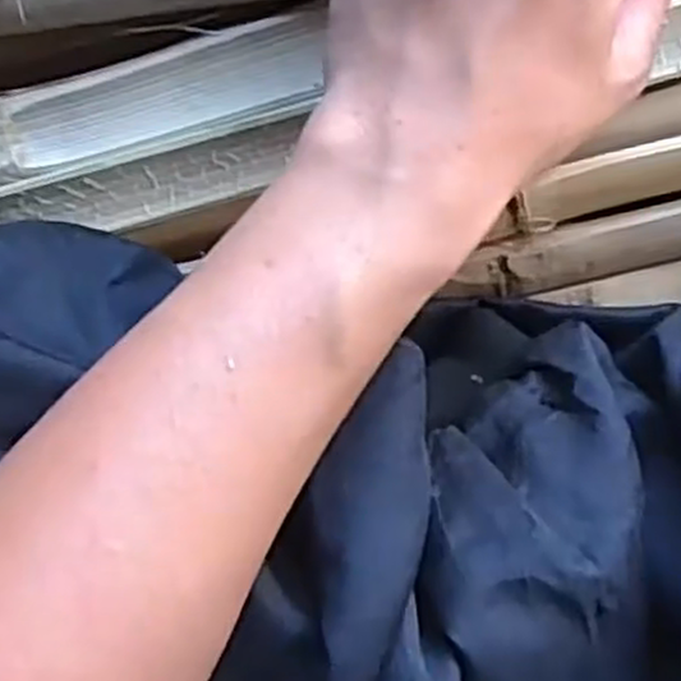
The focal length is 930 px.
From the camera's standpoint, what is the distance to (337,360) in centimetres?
24.6

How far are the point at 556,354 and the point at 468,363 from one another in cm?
4.2

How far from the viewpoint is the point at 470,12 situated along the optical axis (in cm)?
25.9

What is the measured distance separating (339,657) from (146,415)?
0.316 feet

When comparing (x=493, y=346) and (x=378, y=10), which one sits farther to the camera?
(x=493, y=346)

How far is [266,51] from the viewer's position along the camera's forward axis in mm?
321

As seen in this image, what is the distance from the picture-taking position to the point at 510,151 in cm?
26.8

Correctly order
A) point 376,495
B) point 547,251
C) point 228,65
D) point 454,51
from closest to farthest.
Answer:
point 454,51, point 376,495, point 228,65, point 547,251

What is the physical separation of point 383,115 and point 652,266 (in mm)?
163

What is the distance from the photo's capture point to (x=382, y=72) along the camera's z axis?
26.1cm

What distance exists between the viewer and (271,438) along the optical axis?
0.24m

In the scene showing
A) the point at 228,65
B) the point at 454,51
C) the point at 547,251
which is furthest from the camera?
the point at 547,251

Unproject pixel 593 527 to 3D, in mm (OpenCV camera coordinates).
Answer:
(79, 59, 306)

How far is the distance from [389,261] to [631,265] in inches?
6.13

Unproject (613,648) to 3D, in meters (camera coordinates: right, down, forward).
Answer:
(0.086, 0.098, 0.309)

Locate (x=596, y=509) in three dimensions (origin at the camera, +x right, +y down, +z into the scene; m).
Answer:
(0.081, 0.054, 0.309)

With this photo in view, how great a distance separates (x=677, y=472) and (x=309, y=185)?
0.565ft

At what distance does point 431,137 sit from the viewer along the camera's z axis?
10.00 inches

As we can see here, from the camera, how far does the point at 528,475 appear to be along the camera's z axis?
317mm

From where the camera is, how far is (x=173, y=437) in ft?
0.74

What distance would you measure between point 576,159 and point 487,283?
56 millimetres

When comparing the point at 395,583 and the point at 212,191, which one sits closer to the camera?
the point at 395,583

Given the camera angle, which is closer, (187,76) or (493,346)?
(187,76)
